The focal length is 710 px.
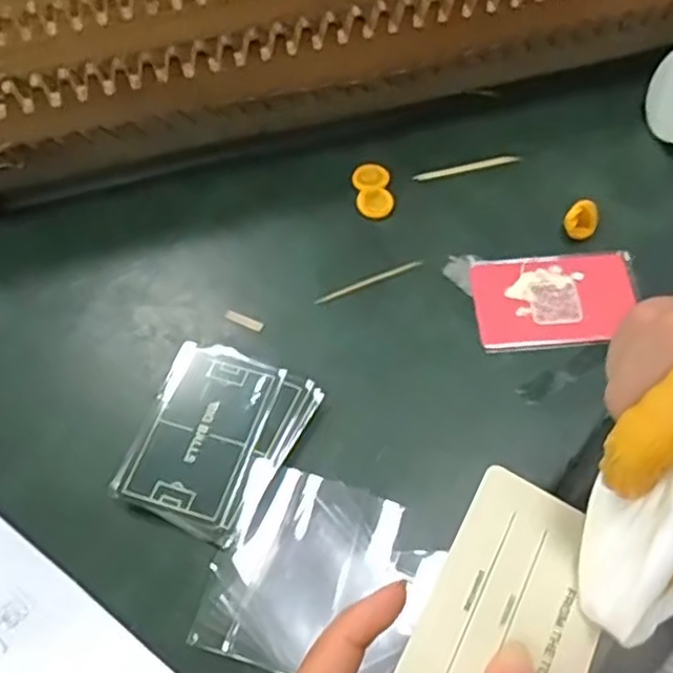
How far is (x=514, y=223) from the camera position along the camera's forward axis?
0.417 m

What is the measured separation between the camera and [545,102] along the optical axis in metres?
0.454

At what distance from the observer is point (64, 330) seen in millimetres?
395

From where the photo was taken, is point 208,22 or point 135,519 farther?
point 208,22

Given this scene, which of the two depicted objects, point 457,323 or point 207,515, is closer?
point 207,515

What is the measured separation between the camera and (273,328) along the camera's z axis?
387 mm

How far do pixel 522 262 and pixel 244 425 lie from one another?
181mm

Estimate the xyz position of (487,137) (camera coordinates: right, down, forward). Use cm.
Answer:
(9.4, -12.0, 44.6)

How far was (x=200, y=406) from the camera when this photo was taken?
1.169 ft

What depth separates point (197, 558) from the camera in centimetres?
32.4

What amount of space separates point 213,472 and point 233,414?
0.101 ft

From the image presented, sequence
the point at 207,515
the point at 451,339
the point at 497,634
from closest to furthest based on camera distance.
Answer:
the point at 497,634, the point at 207,515, the point at 451,339

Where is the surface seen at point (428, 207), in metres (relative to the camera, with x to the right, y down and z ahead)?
(0.055, -0.075, 0.428)

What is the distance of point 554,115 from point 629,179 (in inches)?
2.46

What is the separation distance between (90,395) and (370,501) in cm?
15.5

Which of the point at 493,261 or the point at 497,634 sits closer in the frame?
the point at 497,634

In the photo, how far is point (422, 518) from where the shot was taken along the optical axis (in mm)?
329

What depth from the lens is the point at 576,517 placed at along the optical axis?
23.2cm

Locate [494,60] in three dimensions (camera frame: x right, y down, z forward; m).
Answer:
(0.093, -0.159, 0.430)

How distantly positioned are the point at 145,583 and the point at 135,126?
9.68 inches

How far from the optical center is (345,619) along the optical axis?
21.2 centimetres

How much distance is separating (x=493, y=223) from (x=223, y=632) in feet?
0.877

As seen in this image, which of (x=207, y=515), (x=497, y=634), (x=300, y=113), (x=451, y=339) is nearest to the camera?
(x=497, y=634)
